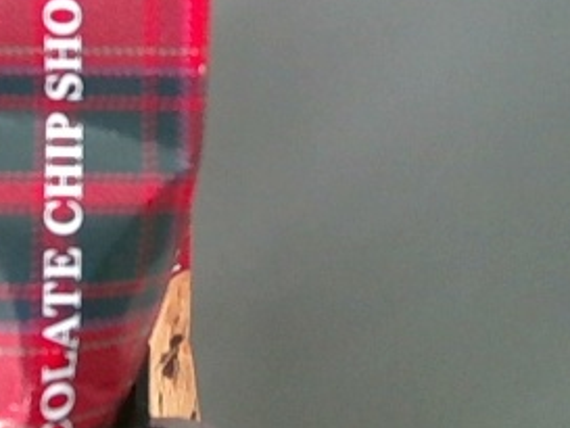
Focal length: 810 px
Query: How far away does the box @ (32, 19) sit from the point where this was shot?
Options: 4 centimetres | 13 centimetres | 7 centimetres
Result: 7 centimetres
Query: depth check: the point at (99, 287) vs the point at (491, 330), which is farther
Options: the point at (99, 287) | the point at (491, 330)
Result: the point at (491, 330)
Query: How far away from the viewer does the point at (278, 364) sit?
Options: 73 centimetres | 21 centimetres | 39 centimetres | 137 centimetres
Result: 39 centimetres
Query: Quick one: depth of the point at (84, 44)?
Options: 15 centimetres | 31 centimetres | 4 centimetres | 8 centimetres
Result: 8 centimetres
